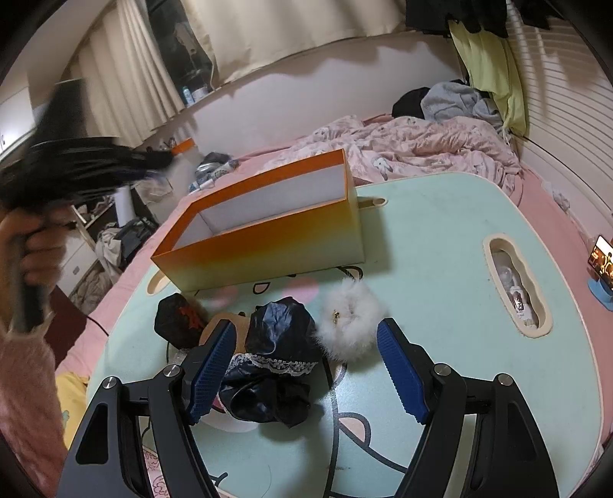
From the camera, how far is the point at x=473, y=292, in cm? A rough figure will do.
Roughly 16cm
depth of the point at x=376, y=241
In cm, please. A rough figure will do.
Roughly 24cm
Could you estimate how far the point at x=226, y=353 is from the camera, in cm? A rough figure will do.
Roughly 9cm
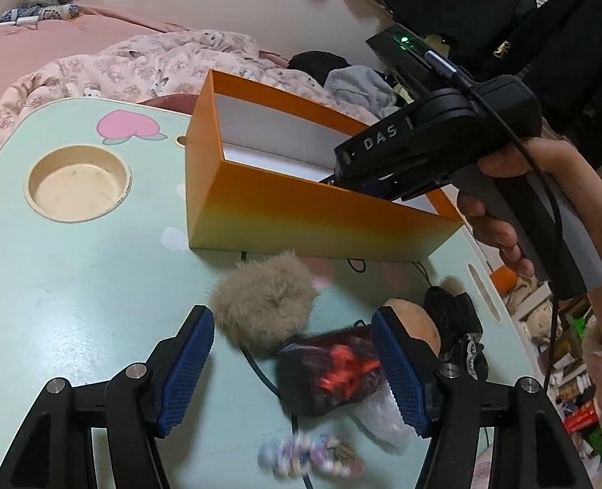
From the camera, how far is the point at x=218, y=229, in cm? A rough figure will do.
Roughly 17cm
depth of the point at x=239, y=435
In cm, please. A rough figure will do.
Roughly 12cm
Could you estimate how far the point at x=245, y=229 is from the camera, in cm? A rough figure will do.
Roughly 17cm
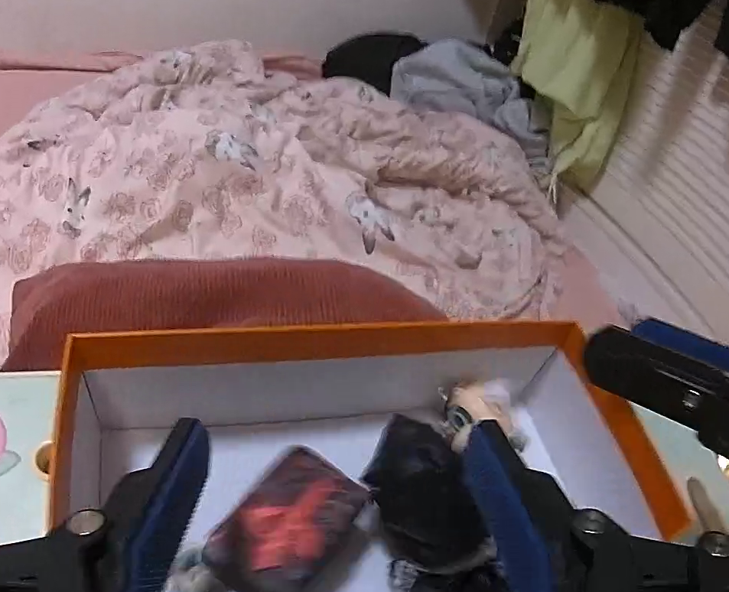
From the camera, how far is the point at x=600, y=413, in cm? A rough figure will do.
Roughly 21cm
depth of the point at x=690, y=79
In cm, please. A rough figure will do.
Roughly 67cm
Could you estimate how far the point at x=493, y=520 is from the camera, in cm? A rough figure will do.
Roughly 8cm
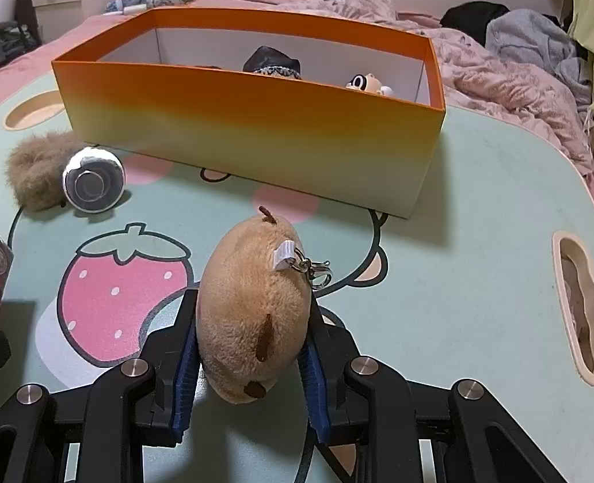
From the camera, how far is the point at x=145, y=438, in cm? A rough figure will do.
Roughly 6cm
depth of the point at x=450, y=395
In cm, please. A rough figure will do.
Roughly 7cm
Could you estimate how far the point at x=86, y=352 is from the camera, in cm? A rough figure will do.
Roughly 13cm
